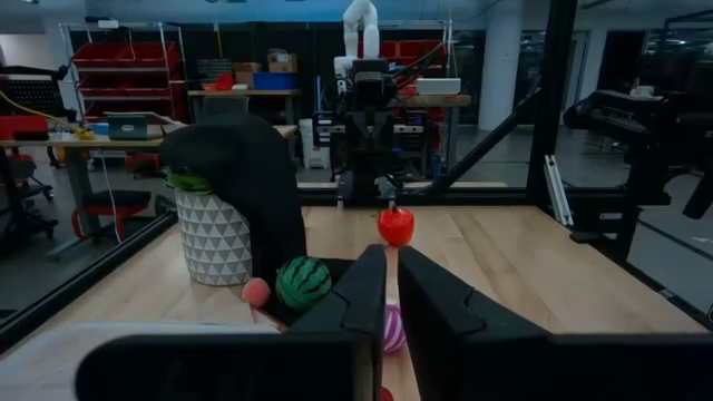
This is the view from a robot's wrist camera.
The spot at (300,60) sits 182.7 inches from the camera.
Of the white patterned pot near (217,241) and the spot at (123,125), the one nearer the lens is the white patterned pot near (217,241).
The white patterned pot near (217,241) lies at a distance from the spot at (441,380) of about 17.0 inches.
The spot at (552,46) is at a depth of 27.9 inches.
The distance between the lens and the spot at (146,296) is 17.9 inches.
